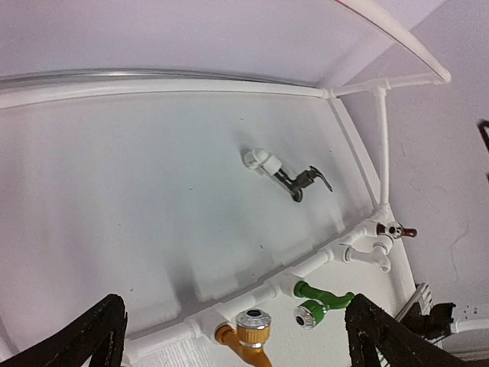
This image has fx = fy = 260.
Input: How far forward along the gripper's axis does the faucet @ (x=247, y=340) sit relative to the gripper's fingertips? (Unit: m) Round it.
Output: That'd be 0.08 m.
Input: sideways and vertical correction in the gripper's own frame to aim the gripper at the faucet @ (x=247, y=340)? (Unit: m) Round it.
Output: Go 0.01 m to the right and 0.17 m down.
